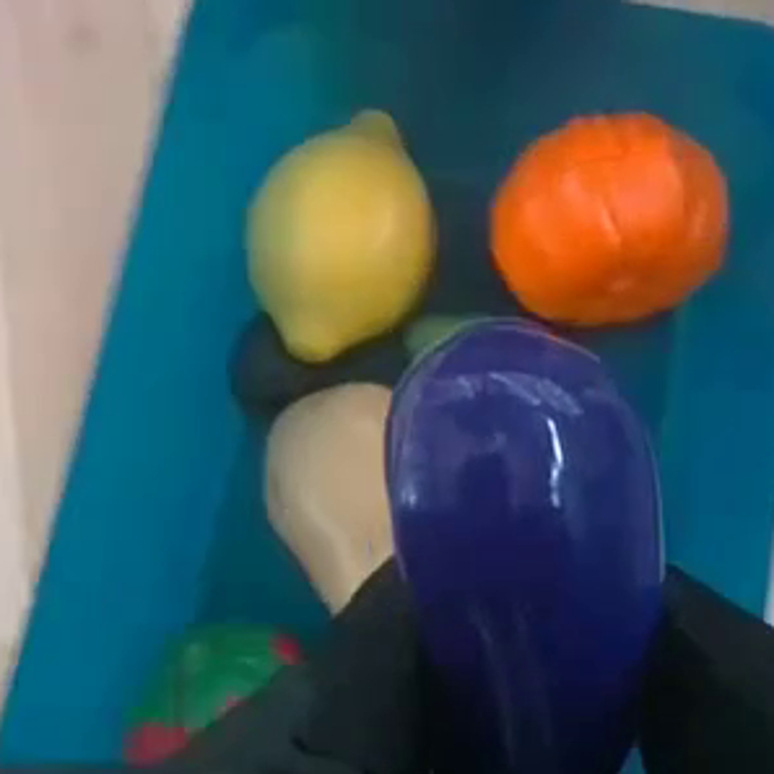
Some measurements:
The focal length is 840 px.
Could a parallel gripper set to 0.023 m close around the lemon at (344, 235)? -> Nope.
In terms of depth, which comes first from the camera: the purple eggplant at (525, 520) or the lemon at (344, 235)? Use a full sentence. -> The purple eggplant at (525, 520) and the lemon at (344, 235) differ in depth, and the closer of them is the purple eggplant.
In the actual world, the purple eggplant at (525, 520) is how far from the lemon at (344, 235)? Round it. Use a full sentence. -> From the purple eggplant at (525, 520) to the lemon at (344, 235) it is 12 cm.
